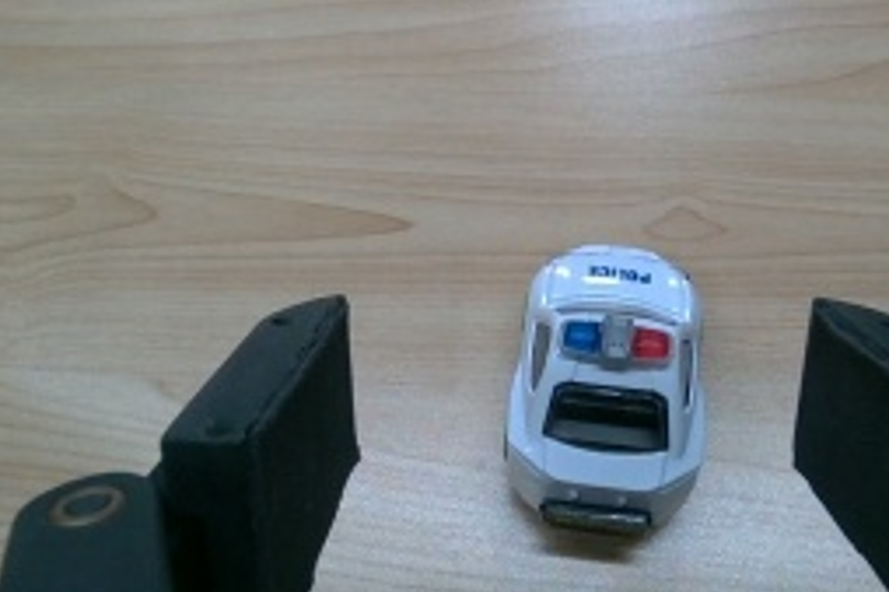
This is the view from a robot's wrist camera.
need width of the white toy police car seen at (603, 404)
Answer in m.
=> Something like 0.038 m.
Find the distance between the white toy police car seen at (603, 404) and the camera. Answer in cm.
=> That's 14.9 cm.
